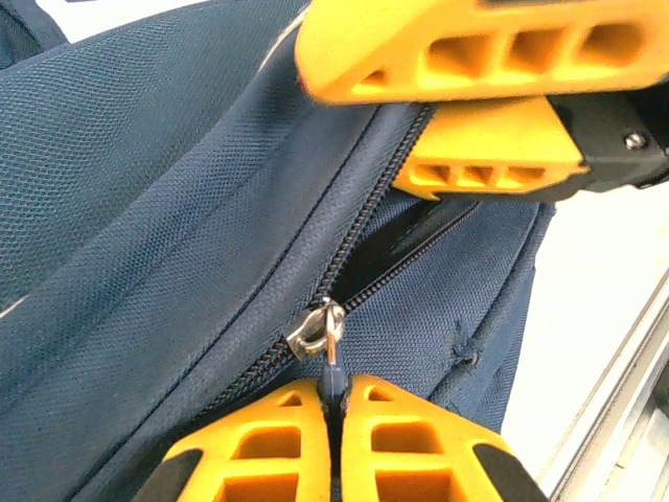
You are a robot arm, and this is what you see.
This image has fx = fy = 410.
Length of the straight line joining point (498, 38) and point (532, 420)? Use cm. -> approximately 27.6cm
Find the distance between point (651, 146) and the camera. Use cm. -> approximately 9.0cm
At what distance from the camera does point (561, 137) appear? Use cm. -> approximately 8.9cm
